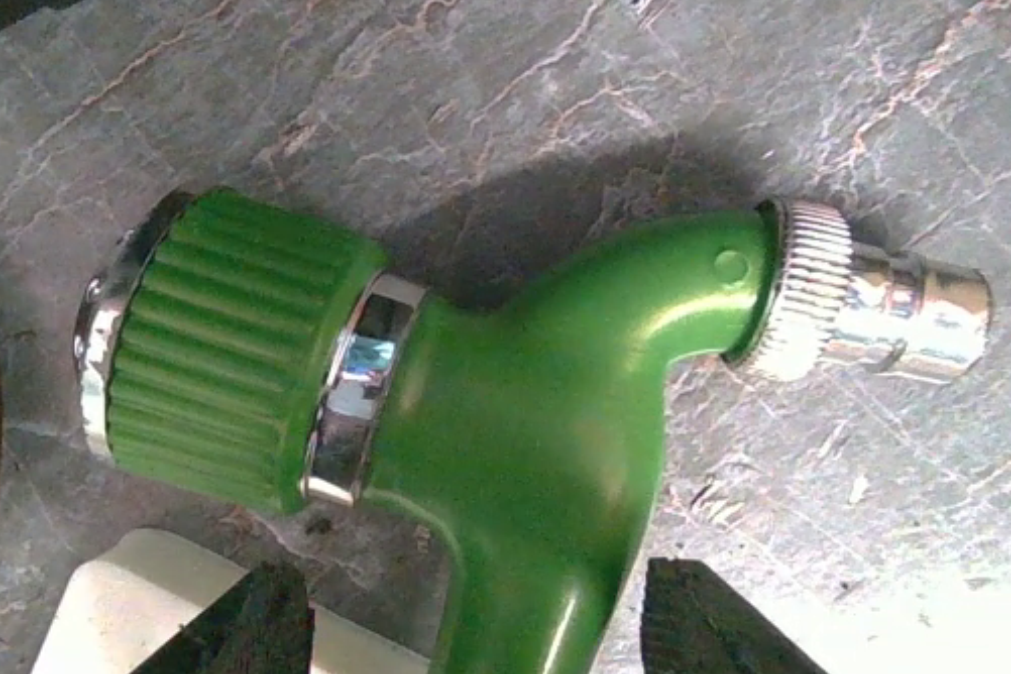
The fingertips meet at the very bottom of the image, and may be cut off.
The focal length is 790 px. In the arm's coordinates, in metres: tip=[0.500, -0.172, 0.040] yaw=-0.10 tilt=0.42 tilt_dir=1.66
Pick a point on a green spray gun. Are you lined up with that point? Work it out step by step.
Green spray gun: pixel (529, 418)
Spot straight below the gripper: (486, 640)
Error right in the picture ≈ 0.005 m
Error up in the picture ≈ 0.028 m
Picture right, in the arm's axes = (cos(yaw), sin(yaw)) = (cos(-0.10), sin(-0.10)) = (0.995, -0.100)
Picture up, in the arm's axes = (-sin(yaw), cos(yaw)) = (0.100, 0.995)
Move = error right × picture right + error up × picture up = 0.005 × (0.995, -0.100) + 0.028 × (0.100, 0.995) = (0.008, 0.027) m
Target = tip + move = (0.500, -0.172) + (0.008, 0.027) = (0.508, -0.145) m
Distance to move = √(0.008² + 0.027²) = 0.028 m
Lined up (within 0.02 m)? 0.028 ≥ 0.02, so no
